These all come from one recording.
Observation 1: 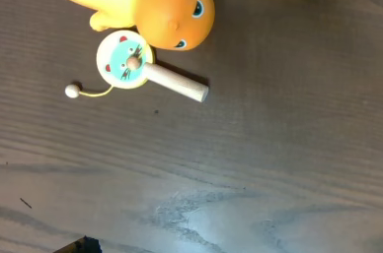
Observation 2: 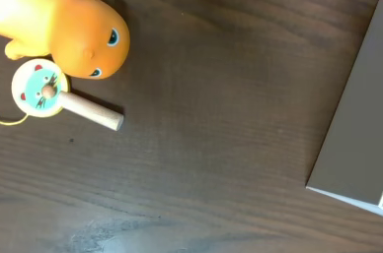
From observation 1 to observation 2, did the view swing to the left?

no

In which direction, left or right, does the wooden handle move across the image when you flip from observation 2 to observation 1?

right

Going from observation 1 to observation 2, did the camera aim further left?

no

